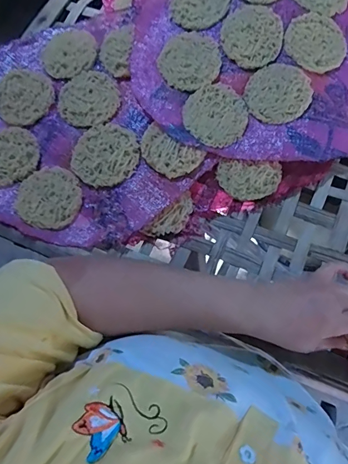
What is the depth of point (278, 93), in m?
0.469
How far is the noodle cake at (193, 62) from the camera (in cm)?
48.7
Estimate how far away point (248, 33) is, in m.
0.481
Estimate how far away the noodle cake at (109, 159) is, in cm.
46.3
